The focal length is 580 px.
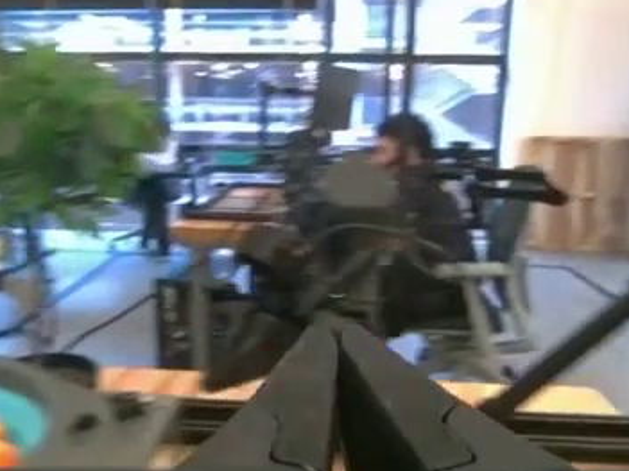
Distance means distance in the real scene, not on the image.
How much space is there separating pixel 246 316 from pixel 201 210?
5.485 feet

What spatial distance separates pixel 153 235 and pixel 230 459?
4.132 metres

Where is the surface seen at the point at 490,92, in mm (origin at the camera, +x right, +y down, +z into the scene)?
(1299, -1062, 4389)

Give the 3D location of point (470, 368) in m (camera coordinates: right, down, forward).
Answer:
(0.636, 0.544, 2.394)

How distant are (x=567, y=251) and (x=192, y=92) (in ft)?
10.200

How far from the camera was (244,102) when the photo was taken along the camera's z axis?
162.76 inches

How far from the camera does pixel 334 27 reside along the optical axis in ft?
13.892

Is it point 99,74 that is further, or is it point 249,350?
point 99,74

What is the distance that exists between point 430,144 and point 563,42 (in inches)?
109.80

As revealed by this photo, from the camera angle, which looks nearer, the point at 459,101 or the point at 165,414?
the point at 165,414

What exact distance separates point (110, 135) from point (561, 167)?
4449 millimetres

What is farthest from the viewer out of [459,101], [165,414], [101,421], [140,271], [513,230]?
[459,101]

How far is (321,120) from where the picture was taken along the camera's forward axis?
9.920ft

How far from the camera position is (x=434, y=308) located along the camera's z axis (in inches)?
86.41

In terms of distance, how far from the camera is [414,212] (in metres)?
1.987

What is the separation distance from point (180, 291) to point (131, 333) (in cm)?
74.2

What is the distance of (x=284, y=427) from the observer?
65mm

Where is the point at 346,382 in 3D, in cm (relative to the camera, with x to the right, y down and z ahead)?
(0.5, 2.2, 8.7)

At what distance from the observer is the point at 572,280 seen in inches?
170.37

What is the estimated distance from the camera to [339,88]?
312.3cm

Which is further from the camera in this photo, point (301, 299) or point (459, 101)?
point (459, 101)

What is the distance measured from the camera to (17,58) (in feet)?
1.611

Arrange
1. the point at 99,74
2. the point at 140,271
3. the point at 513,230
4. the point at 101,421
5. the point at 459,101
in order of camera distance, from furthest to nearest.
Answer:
the point at 459,101
the point at 140,271
the point at 513,230
the point at 99,74
the point at 101,421
